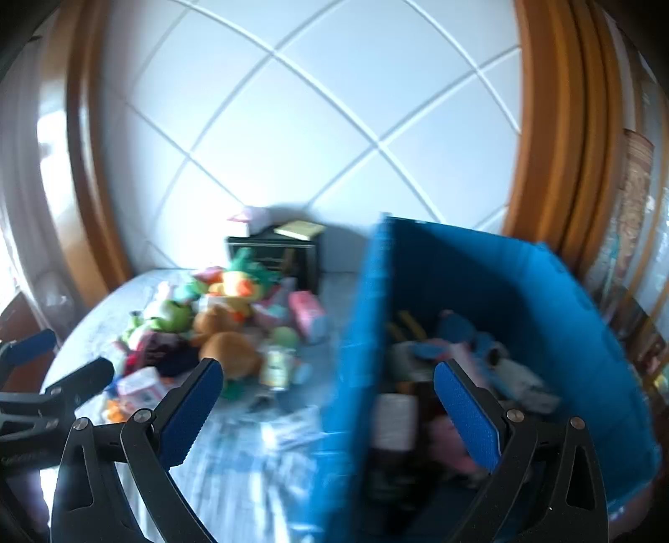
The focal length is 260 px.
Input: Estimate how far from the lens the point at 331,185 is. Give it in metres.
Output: 0.703
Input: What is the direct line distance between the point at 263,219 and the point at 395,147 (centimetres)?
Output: 43.4
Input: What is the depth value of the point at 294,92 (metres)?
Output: 0.551
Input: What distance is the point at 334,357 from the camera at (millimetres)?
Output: 570
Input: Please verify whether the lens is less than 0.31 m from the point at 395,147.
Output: no
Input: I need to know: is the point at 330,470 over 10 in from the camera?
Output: no
